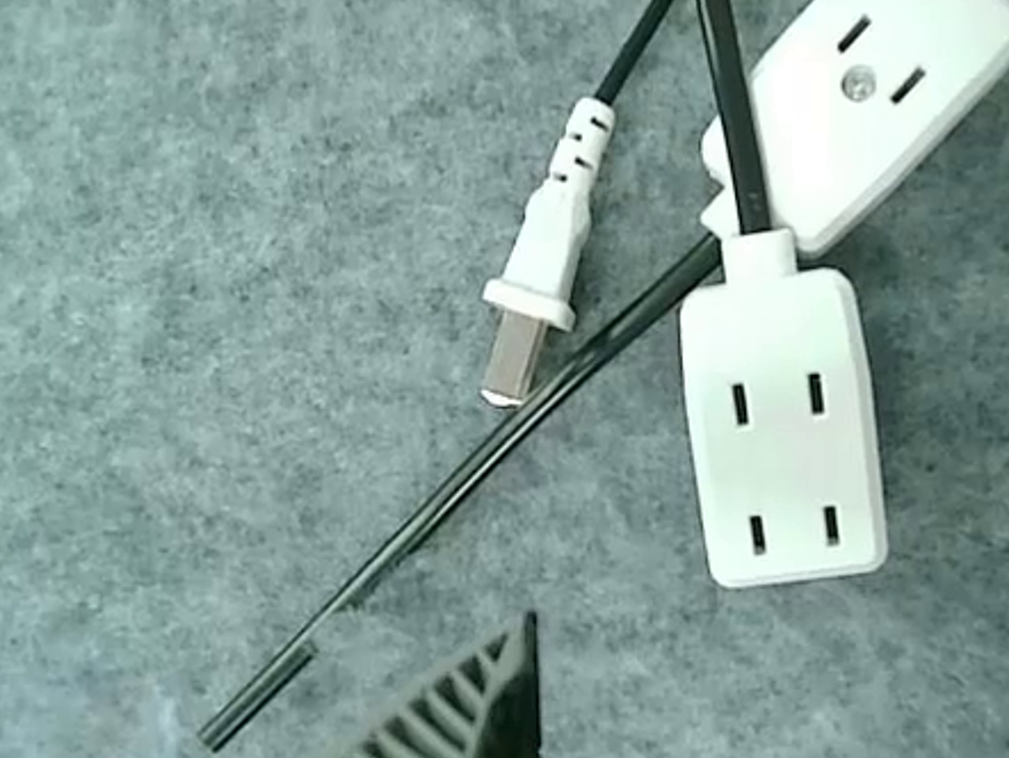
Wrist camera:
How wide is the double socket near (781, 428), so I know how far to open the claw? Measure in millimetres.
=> 29
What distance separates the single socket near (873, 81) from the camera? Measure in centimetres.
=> 16.5
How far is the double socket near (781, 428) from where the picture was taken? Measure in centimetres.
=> 16.3
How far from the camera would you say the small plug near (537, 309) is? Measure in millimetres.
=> 174
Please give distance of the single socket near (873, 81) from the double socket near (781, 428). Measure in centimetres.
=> 5.7
